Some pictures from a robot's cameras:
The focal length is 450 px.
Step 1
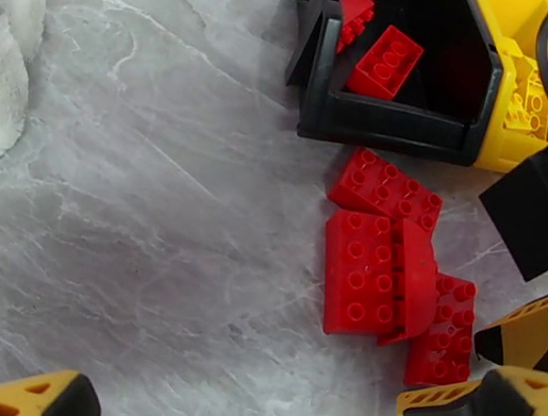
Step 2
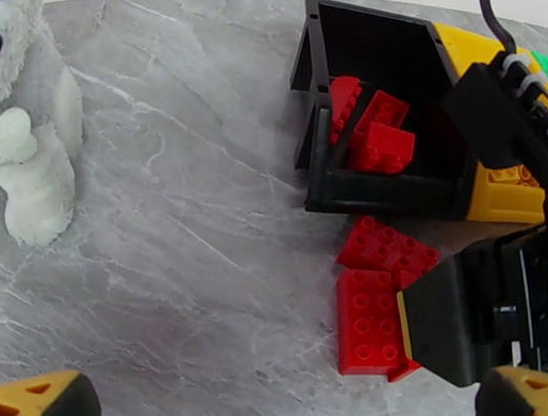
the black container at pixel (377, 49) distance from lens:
38.0 centimetres
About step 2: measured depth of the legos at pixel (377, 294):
26.7 centimetres
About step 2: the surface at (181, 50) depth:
40.1 centimetres
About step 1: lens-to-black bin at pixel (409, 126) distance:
24.8 centimetres
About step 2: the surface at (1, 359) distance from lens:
21.9 centimetres
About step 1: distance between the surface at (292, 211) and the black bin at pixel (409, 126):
8.4 centimetres
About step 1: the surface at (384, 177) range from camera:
25.1 centimetres
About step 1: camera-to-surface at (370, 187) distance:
24.9 centimetres
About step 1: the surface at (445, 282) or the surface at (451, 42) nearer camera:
the surface at (445, 282)
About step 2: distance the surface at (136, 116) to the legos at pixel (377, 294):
22.8 centimetres
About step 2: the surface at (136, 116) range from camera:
34.4 centimetres
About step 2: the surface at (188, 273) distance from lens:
27.7 centimetres
